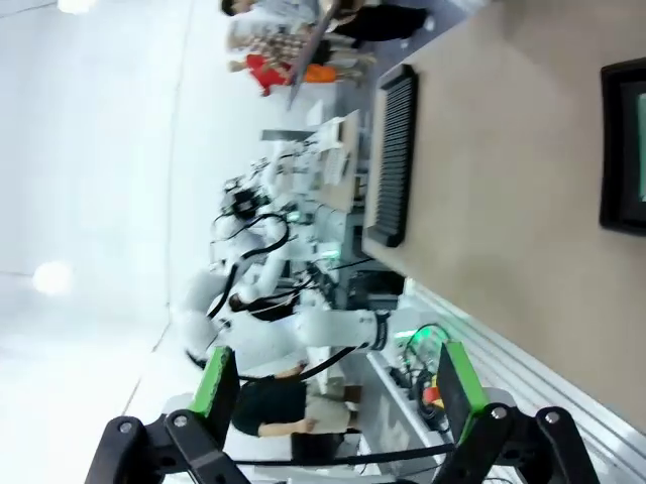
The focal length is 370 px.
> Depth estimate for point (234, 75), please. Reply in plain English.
The camera is separated from point (234, 75) by 462.3 cm.
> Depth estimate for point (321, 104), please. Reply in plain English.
The camera is separated from point (321, 104) by 417.3 cm.
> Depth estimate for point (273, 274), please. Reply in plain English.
The camera is separated from point (273, 274) by 214.8 cm.
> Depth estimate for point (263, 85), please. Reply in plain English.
The camera is separated from point (263, 85) by 431.6 cm.
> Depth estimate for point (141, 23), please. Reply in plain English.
The camera is separated from point (141, 23) by 406.9 cm.
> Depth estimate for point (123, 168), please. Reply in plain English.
The camera is separated from point (123, 168) by 455.8 cm.
